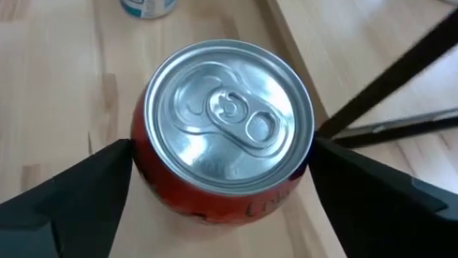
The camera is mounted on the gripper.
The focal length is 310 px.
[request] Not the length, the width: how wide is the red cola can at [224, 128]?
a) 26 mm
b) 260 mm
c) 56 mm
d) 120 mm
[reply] c
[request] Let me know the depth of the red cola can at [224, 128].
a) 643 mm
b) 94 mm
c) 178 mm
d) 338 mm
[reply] b
